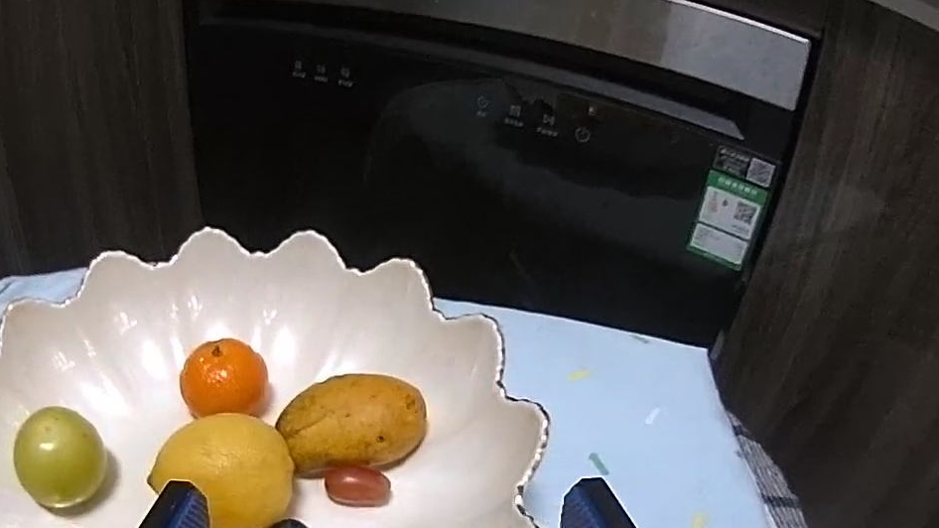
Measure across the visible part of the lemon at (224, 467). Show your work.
Physical size ≈ 5.9 cm
Edges: (179, 430), (285, 516)
Size in pixels = sqrt((285 - 179)^2 + (516 - 430)^2) = 136 px
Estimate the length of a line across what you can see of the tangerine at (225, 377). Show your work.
Physical size ≈ 4.7 cm
Edges: (178, 379), (267, 376)
Size in pixels = sqrt((267 - 178)^2 + (379 - 376)^2) = 89 px
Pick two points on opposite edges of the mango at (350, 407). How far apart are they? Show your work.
Physical size ≈ 4.5 cm
Edges: (346, 374), (357, 466)
Size in pixels = sqrt((357 - 346)^2 + (466 - 374)^2) = 93 px
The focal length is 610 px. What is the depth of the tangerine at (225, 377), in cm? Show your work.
Depth = focal length * physical size / size in pixels = 610 * 4.7 / 89 = 32.2 cm
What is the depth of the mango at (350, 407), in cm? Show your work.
Depth = focal length * physical size / size in pixels = 610 * 4.5 / 93 = 29.5 cm
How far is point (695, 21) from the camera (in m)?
0.322
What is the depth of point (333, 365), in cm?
34.1
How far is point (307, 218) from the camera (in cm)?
63.3
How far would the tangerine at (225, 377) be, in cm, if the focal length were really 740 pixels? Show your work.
Depth = focal length * physical size / size in pixels = 740 * 4.7 / 89 = 39.1 cm
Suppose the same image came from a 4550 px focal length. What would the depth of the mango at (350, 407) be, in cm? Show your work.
Depth = focal length * physical size / size in pixels = 4550 * 4.5 / 93 = 220.2 cm
